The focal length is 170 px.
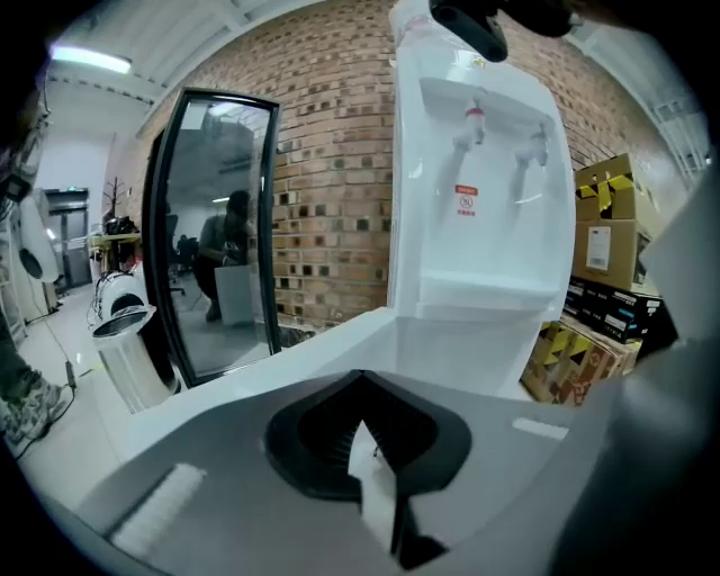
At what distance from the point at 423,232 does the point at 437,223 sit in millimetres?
36

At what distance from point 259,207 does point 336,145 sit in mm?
376

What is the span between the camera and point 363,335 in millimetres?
173

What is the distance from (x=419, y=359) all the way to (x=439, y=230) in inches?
7.31

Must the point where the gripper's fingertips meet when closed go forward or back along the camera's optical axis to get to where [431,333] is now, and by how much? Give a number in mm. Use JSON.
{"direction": "forward", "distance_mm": 107}

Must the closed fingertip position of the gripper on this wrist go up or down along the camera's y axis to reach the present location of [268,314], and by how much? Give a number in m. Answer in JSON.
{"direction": "down", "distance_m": 0.044}

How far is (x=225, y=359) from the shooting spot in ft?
1.62

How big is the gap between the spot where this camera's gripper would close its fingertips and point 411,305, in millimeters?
121

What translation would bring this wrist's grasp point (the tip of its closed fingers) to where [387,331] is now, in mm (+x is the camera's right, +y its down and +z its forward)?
(28, 2, 97)

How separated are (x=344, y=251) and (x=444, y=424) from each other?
2.036 feet

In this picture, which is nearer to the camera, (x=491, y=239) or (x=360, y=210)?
(x=491, y=239)

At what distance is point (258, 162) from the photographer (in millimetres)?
443

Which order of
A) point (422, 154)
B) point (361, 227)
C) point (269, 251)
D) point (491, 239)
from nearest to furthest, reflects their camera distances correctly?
1. point (422, 154)
2. point (491, 239)
3. point (269, 251)
4. point (361, 227)

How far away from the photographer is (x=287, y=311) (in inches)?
29.46

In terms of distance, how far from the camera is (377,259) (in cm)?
61.6

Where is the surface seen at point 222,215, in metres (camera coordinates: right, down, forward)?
(-0.426, -0.224, 0.422)

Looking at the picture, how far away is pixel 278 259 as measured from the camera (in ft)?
2.28

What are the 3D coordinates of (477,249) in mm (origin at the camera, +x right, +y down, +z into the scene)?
(168, -54, 209)

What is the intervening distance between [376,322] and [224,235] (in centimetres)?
54.9

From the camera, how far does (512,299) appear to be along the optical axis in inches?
6.59

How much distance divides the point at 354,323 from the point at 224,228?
0.53 metres

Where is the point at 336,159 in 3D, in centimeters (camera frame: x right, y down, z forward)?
(-8.3, -48.7, 55.2)

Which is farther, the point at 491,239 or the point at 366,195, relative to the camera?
the point at 366,195

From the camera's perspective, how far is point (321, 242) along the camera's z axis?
64.4cm

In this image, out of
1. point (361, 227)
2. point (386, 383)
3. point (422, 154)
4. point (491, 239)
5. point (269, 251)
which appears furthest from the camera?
point (361, 227)

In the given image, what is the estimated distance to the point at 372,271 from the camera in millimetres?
632

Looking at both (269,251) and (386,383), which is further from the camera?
(269,251)
